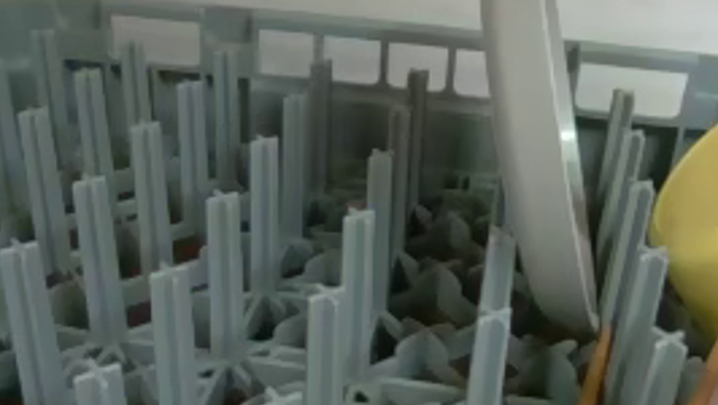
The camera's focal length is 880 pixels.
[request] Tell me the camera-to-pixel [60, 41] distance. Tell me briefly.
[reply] Pixel [60, 41] appears at a camera distance of 0.548m.
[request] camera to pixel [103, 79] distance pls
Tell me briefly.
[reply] The camera is separated from pixel [103, 79] by 0.549m.
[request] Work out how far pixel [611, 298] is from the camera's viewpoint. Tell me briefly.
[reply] The camera sees pixel [611, 298] at a depth of 0.373m.
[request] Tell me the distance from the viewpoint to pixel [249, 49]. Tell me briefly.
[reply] The camera sees pixel [249, 49] at a depth of 0.532m.
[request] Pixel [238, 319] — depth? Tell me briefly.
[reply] The estimated depth of pixel [238, 319] from the camera is 0.360m.
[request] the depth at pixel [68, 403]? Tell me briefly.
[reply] Along the camera's viewing axis, pixel [68, 403] is 0.330m out.
